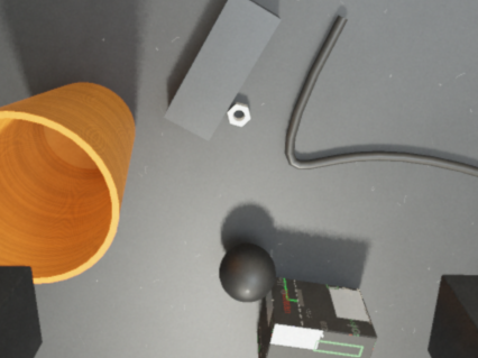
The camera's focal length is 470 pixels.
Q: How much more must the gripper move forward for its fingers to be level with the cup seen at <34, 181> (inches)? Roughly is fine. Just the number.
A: 7
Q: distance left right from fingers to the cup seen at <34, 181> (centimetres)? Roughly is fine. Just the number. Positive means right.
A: -12
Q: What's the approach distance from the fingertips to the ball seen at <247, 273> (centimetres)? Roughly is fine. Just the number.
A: 18
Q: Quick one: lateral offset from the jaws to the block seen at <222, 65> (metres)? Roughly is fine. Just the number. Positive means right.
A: -0.01
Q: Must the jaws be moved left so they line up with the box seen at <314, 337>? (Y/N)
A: N
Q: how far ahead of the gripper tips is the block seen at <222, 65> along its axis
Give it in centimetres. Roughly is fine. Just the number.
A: 19
